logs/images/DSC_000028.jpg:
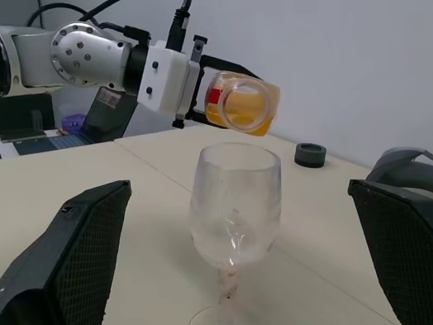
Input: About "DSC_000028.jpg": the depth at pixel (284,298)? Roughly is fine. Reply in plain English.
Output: About 34 cm from the camera.
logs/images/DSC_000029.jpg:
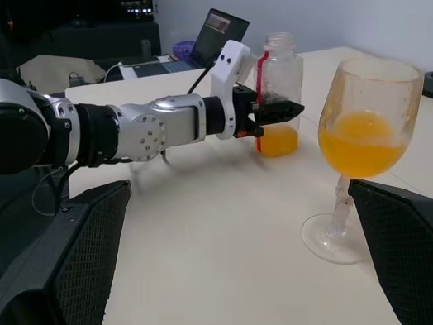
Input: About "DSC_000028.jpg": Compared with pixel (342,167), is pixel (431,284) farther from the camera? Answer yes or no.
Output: No.
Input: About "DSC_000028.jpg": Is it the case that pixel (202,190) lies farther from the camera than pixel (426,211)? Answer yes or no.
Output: Yes.
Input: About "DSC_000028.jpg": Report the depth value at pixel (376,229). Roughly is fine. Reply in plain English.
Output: 9 cm, roughly.
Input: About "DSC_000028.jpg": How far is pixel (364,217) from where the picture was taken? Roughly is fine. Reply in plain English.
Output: 10 cm.
